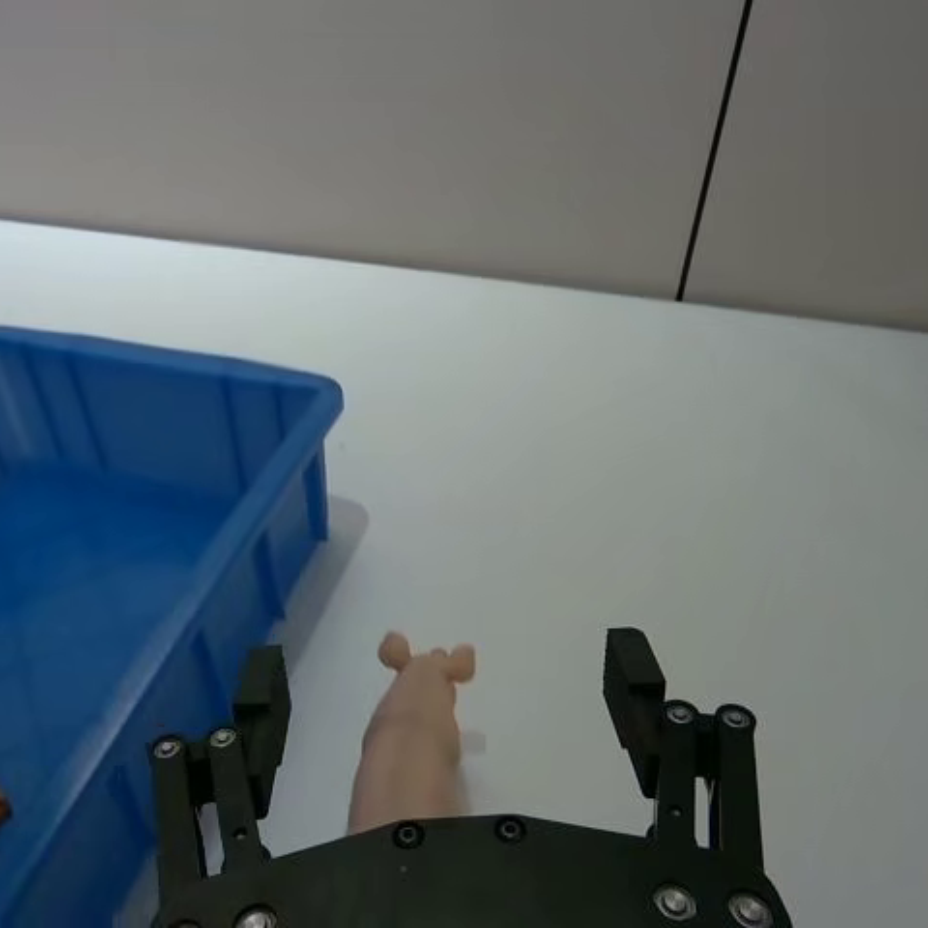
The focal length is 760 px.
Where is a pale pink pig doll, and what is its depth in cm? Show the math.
Position in the image: (412, 743)
Opposite edges: (366, 731), (458, 742)
Size in pixels = sqrt((458 - 366)^2 + (742 - 731)^2) = 93 px
Real size: about 2.6 cm
Depth = focal length * real size / size in pixels = 760 * 2.6 / 93 = 21.2 cm
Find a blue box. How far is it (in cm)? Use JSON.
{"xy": [64, 526], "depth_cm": 33.7}
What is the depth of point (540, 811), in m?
0.24
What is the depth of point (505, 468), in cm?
37.8
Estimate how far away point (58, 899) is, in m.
0.18
